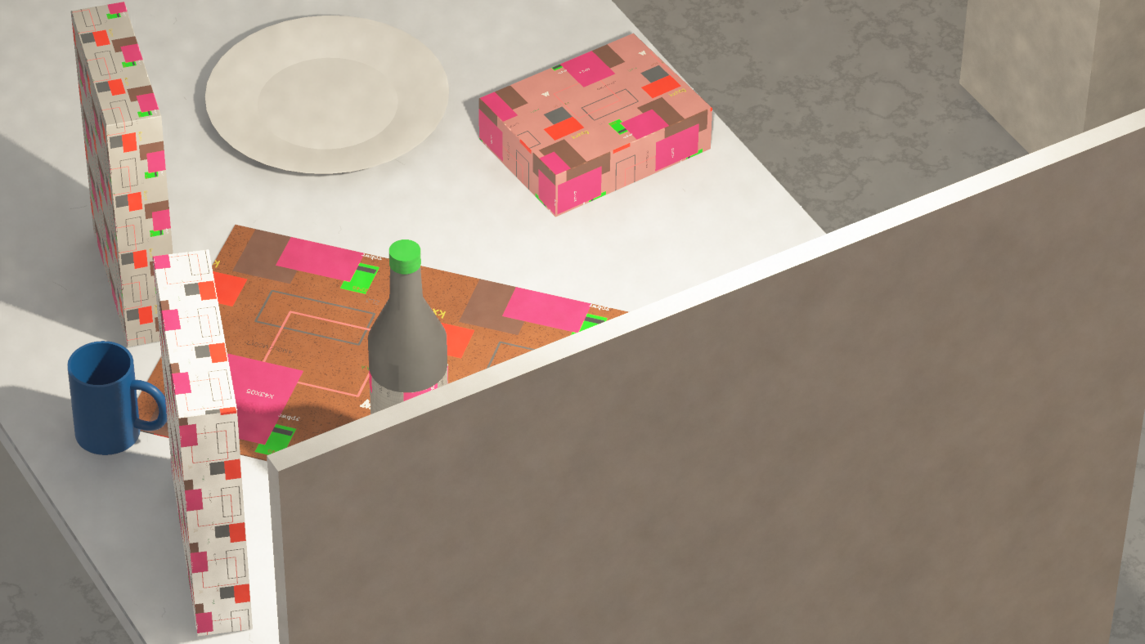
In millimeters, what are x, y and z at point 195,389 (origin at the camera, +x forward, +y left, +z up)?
(3560, 342, -61)

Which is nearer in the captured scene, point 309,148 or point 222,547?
point 222,547

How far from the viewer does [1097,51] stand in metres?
5.203

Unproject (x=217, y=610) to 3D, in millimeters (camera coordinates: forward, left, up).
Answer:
(3719, 336, -274)

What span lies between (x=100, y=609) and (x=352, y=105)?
86.6 centimetres

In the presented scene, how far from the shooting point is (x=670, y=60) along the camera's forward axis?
5593 millimetres

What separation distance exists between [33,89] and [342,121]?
1.132 ft

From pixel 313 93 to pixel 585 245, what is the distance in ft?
1.250

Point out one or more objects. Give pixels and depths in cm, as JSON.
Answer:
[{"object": "mug", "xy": [108, 398], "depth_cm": 385.6}]

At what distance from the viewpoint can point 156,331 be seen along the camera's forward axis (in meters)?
4.016

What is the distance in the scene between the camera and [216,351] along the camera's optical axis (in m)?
3.595

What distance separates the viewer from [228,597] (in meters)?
3.709

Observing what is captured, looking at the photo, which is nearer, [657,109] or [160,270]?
[160,270]

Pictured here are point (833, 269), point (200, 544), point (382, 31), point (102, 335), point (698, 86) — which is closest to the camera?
point (833, 269)

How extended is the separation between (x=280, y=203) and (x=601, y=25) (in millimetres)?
456

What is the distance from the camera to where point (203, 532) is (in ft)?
11.949

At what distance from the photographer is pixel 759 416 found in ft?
11.165

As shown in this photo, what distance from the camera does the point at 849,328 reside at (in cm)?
339.2
